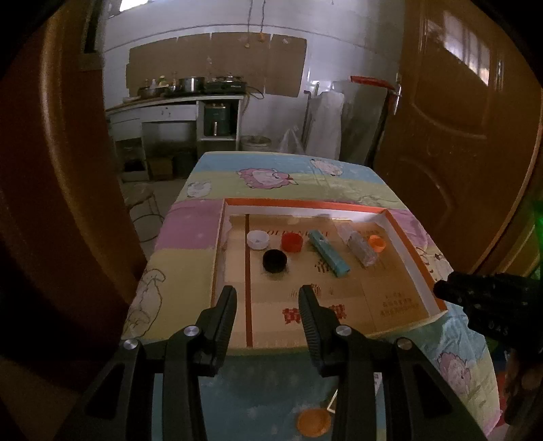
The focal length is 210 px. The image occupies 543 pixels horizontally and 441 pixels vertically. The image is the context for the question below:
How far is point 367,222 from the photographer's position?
1.184 feet

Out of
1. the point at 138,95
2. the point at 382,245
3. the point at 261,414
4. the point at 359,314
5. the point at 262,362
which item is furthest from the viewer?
the point at 138,95

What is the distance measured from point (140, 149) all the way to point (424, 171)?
2047 mm

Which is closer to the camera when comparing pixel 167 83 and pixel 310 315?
pixel 310 315

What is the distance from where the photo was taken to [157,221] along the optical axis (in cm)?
127.0

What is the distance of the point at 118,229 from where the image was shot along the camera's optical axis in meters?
0.187

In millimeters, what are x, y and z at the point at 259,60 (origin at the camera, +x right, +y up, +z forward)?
(-85, 1637, 1409)

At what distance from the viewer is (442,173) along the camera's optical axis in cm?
54.2

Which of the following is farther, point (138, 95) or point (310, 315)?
point (138, 95)

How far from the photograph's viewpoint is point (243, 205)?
33.0 centimetres

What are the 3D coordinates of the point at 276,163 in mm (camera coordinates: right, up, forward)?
(19, 197, 531)

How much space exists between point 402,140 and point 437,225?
466mm

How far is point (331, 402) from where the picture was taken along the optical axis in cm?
14.2

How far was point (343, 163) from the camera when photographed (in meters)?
0.599

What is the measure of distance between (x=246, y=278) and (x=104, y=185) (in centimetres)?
19.2

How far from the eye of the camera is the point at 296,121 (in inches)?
71.79

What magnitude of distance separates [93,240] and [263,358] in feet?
0.655

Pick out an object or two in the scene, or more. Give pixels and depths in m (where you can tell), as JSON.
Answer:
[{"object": "teal tube", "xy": [328, 256], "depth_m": 0.269}, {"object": "cartoon-print cloth", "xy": [190, 268], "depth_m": 0.249}, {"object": "shallow orange-rimmed cardboard tray", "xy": [412, 261], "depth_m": 0.277}, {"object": "red cap", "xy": [292, 242], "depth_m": 0.283}, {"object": "white cap", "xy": [258, 239], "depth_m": 0.282}, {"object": "clear bottle", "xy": [360, 247]}]
